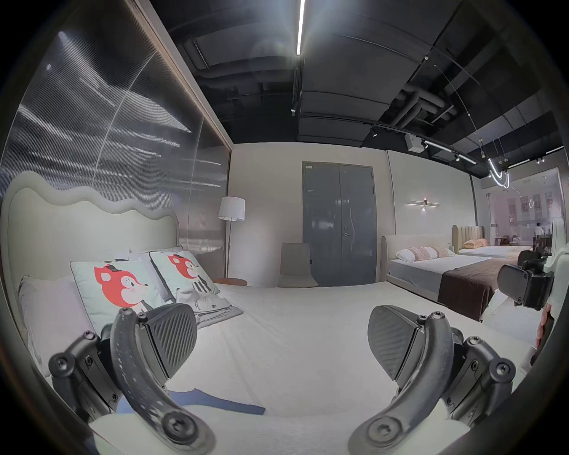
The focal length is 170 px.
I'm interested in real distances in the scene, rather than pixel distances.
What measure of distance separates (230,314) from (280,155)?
2.909 meters

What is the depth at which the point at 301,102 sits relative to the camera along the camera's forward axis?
1.966 metres

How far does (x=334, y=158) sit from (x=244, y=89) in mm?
2269

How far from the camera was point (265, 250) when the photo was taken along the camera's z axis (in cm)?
290.6

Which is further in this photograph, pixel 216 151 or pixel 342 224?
pixel 342 224

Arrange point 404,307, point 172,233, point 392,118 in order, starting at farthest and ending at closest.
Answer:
1. point 392,118
2. point 172,233
3. point 404,307

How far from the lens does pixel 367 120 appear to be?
2167 millimetres

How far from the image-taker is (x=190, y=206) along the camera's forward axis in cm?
176.5

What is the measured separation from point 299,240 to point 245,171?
1617 millimetres

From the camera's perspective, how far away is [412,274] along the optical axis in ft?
6.350

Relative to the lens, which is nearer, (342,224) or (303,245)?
(303,245)

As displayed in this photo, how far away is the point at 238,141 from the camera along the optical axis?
10.078ft

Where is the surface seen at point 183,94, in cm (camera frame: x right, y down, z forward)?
(-113.3, -149.0, 126.5)

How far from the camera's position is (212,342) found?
0.527 metres

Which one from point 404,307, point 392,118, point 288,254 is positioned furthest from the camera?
point 392,118

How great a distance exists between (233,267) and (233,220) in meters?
0.987

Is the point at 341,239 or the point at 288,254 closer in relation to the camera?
the point at 288,254

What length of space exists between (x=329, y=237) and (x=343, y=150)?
1.770 metres

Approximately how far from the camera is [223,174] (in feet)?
9.160

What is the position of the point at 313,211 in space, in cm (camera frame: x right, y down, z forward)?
(51.2, -27.4, 296.2)

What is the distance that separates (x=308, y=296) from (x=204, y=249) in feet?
5.242

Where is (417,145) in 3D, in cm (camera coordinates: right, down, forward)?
(307.6, -191.8, 281.8)

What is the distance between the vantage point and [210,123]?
205.5 cm
